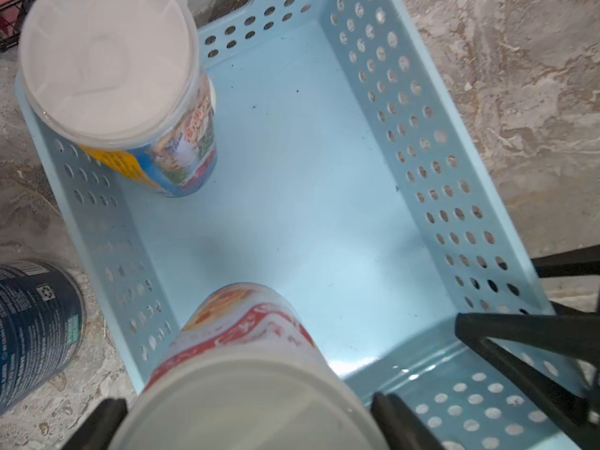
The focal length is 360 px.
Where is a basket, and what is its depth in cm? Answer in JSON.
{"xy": [348, 206], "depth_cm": 27.0}
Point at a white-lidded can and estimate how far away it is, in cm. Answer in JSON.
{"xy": [117, 83], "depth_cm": 12.6}
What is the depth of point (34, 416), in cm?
26.1
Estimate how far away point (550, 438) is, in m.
0.187
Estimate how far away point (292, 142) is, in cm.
27.2
